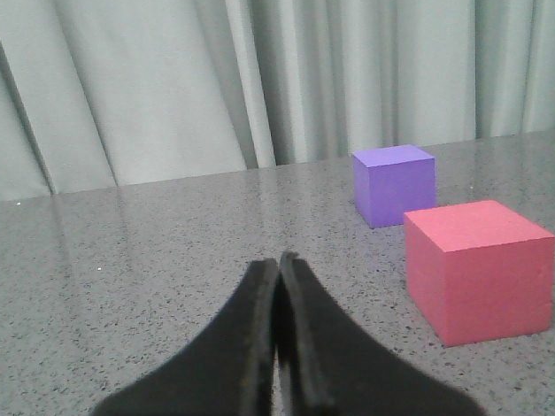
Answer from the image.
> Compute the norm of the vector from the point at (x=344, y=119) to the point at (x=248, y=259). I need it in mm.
369
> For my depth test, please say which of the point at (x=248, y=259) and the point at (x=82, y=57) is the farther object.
point at (x=82, y=57)
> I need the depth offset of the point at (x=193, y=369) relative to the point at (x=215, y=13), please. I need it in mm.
-542
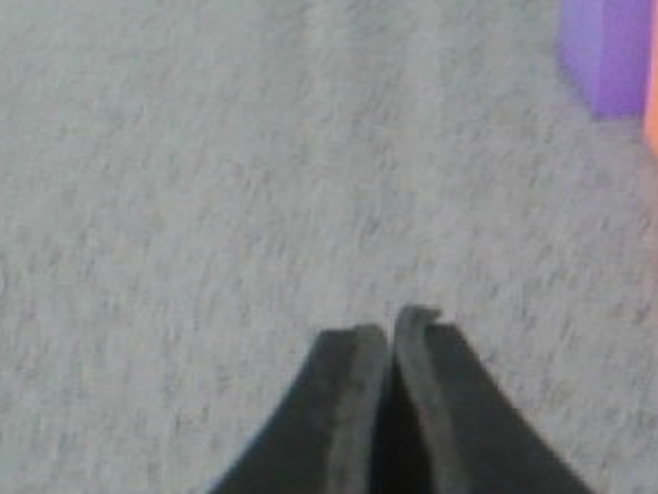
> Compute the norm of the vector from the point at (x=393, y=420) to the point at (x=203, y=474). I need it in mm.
138
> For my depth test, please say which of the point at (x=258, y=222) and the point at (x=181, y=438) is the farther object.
point at (x=258, y=222)
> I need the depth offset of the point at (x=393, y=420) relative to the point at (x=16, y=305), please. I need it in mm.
-192
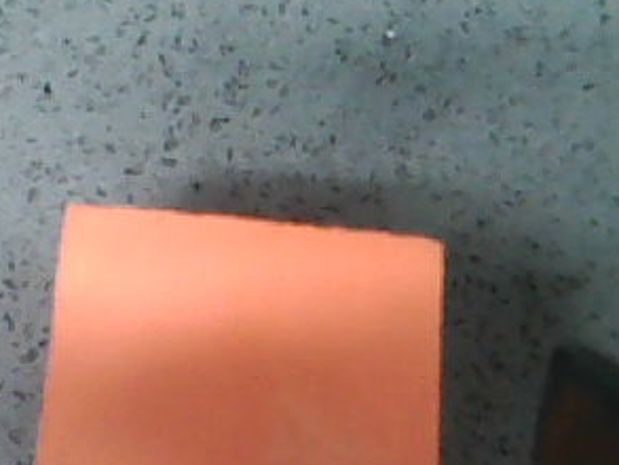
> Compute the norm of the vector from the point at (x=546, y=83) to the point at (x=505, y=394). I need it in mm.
71
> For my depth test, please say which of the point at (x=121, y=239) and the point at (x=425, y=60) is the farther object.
point at (x=425, y=60)
